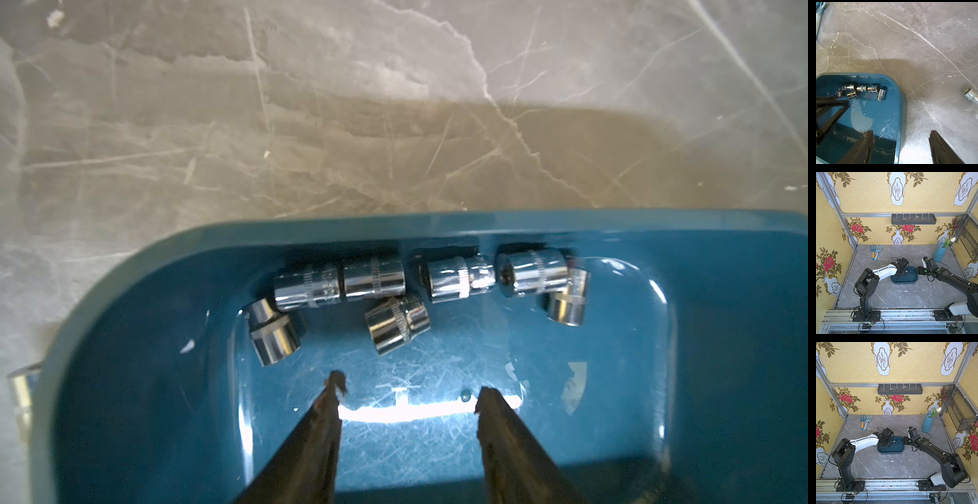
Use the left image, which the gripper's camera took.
What's the planar correction from the current tool axis to the storage box at pixel (721, 305)?
[a] 144 mm to the right, 7 mm up
[b] 144 mm to the left, 7 mm up
[a]
Work out how far the storage box at pixel (721, 305) is from the camera's viewpoint.
[a] 28 mm
[b] 128 mm
[c] 60 mm
[b]
